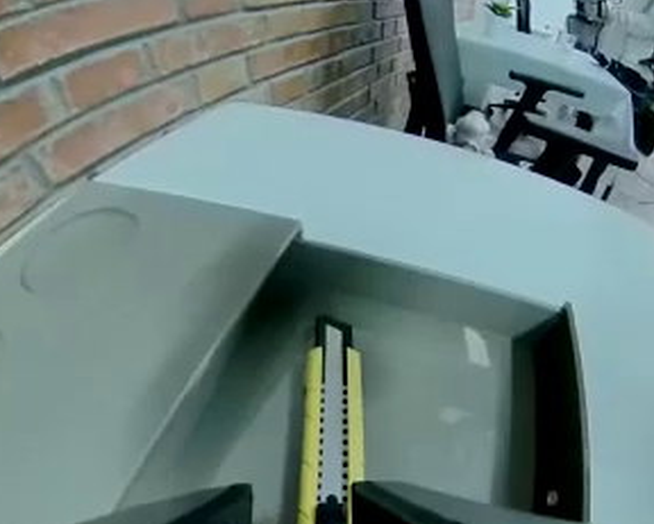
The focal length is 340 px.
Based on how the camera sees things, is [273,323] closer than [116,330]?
No

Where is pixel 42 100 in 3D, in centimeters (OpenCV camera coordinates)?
(-26.8, -16.8, 26.1)

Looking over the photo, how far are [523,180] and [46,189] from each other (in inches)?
19.61

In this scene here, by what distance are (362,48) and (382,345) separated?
2.938 ft

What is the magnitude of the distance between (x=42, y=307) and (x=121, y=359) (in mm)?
67

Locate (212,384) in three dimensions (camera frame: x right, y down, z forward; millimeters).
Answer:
(-54, 57, 148)

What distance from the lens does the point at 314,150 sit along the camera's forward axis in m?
0.37

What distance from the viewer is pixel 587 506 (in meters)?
0.09

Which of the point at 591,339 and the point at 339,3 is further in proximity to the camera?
the point at 339,3

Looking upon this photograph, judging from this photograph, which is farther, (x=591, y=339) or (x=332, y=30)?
(x=332, y=30)

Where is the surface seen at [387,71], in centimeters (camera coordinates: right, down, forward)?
(19.5, -61.1, 105.3)

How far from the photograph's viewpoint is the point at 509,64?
116.2cm

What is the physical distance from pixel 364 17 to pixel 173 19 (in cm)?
60.8

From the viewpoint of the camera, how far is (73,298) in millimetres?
148

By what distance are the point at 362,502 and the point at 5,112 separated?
397mm

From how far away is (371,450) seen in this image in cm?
14.5

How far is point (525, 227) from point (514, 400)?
0.560 feet

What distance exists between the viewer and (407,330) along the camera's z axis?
197 millimetres

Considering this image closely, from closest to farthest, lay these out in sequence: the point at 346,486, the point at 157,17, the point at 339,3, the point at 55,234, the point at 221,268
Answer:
the point at 346,486
the point at 221,268
the point at 55,234
the point at 157,17
the point at 339,3

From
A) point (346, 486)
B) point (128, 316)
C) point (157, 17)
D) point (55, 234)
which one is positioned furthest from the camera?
point (157, 17)

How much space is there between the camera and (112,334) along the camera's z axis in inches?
5.22

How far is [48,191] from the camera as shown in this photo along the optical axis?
0.29 meters

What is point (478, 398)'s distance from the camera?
16.7cm
